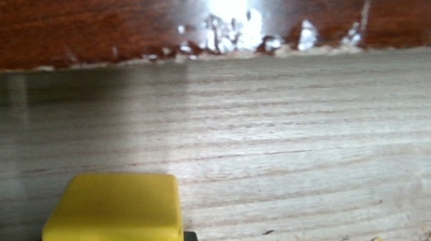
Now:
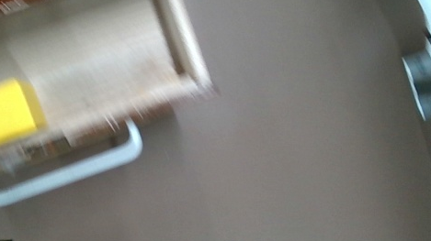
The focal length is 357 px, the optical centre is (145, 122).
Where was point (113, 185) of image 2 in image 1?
out of view
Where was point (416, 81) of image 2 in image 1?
out of view
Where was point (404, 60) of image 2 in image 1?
out of view
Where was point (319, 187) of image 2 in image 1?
out of view
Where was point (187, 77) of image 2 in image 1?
out of view
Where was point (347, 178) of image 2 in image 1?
out of view
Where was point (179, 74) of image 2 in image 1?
out of view
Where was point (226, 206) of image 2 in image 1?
out of view
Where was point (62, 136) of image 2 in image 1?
out of view
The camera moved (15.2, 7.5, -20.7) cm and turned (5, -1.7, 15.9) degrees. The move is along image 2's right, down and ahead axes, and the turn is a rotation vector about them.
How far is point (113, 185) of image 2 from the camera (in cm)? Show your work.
Match in image 1: out of view, so can't triangulate
Depth by eye ≈ 50.2 cm
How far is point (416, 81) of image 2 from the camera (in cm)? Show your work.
Match in image 1: out of view, so can't triangulate
Depth by eye ≈ 51.3 cm
